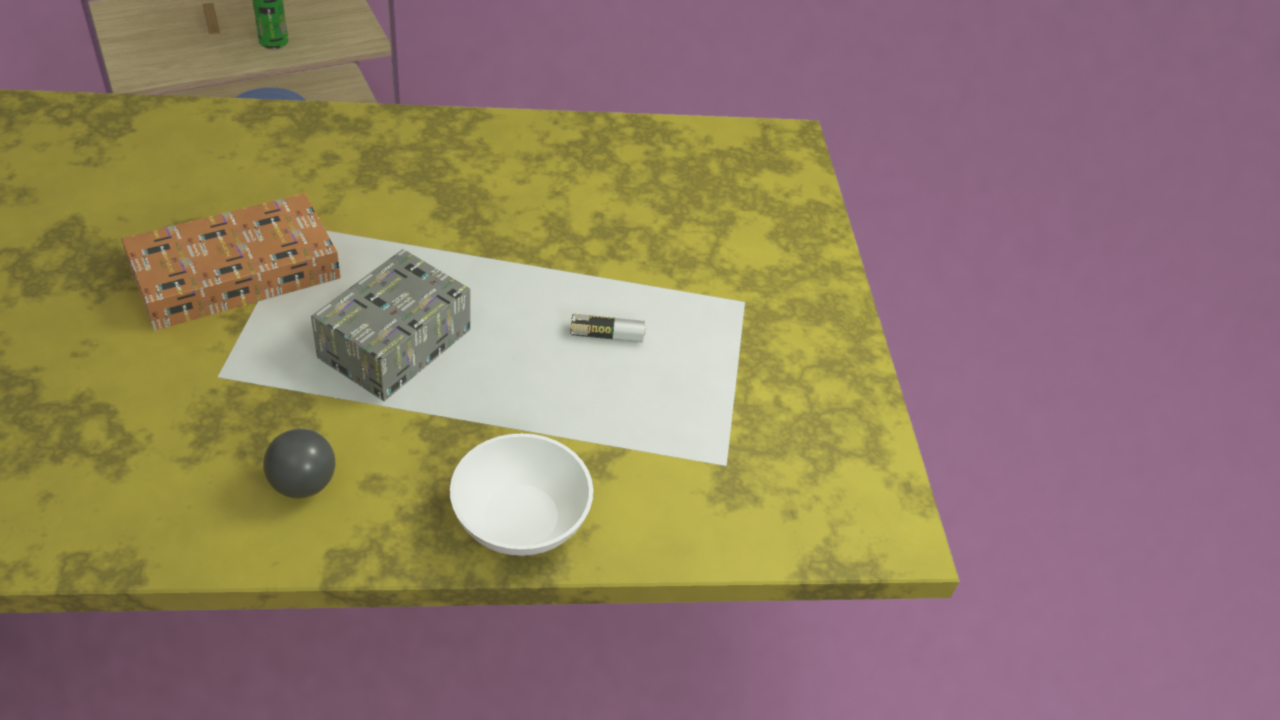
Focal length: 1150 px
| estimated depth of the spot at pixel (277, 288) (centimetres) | 109.5 |
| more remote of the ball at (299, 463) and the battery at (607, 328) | battery |
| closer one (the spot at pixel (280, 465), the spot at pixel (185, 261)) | spot at pixel (280, 465) |
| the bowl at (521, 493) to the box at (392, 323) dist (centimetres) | 19.2 |
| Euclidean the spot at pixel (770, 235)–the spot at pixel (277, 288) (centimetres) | 50.8 |
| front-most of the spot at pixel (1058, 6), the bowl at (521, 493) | bowl at (521, 493) |
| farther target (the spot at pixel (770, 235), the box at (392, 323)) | spot at pixel (770, 235) |
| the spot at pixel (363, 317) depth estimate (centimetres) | 101.8 |
